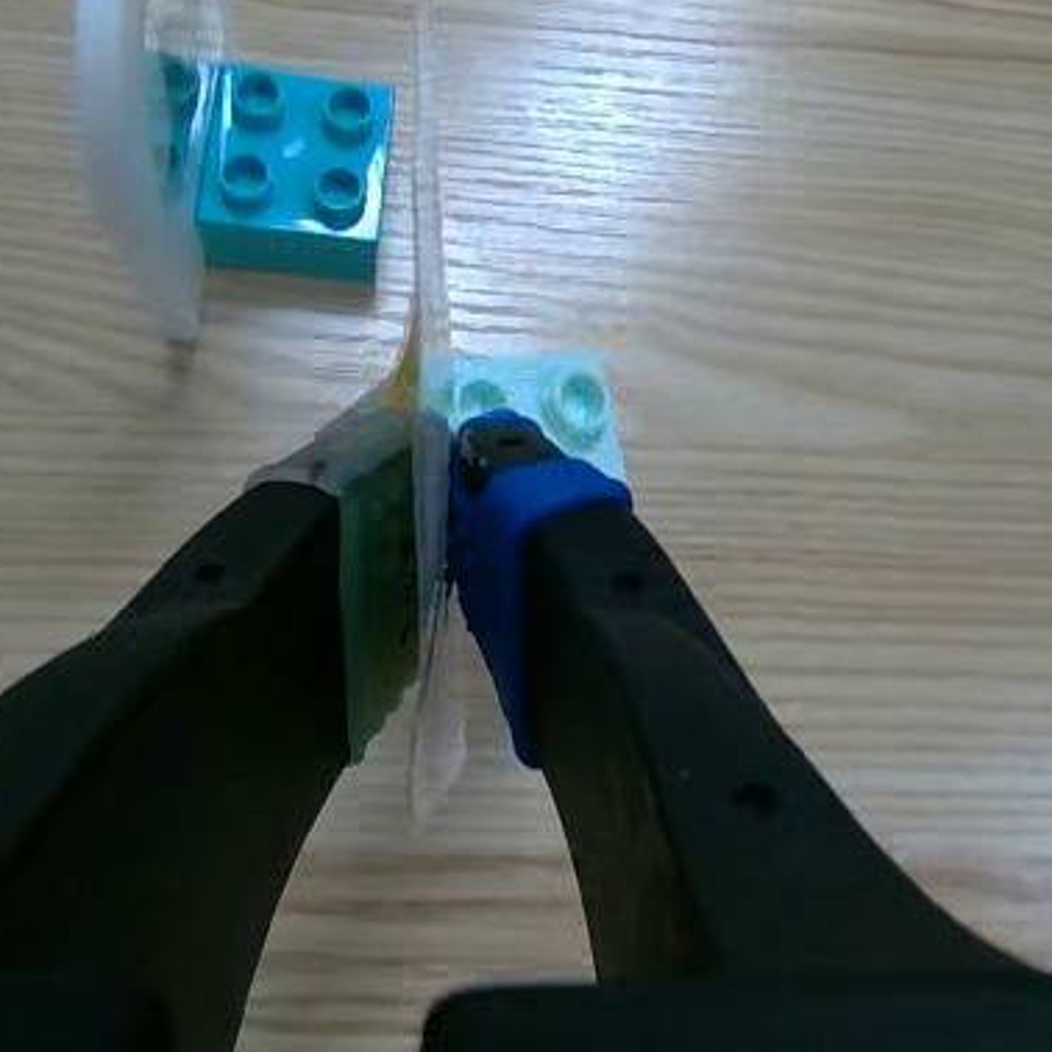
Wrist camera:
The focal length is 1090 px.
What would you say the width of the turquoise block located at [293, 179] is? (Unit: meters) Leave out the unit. 0.032
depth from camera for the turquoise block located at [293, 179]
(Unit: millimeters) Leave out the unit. 196
